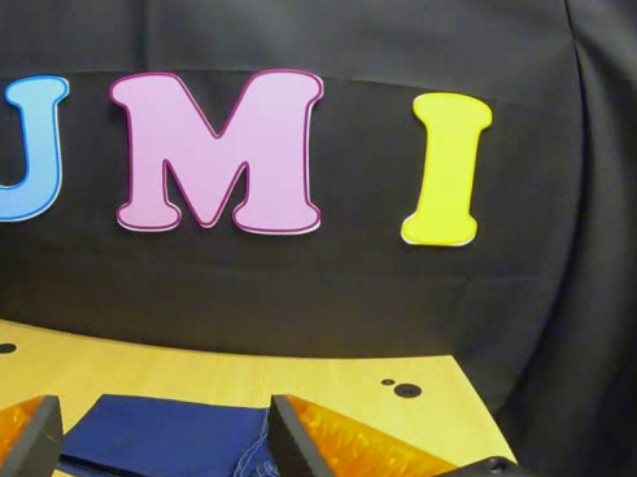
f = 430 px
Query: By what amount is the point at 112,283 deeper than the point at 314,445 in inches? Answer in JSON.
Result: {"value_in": 24}
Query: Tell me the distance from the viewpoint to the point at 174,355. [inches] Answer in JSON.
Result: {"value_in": 31}
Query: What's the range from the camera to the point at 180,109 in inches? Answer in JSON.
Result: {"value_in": 24}
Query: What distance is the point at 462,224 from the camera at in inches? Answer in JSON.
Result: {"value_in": 30}
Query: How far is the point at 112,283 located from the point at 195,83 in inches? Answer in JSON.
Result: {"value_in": 18}
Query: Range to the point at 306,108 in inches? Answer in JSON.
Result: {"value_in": 26}
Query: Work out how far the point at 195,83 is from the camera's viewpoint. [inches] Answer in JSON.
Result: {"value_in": 24}
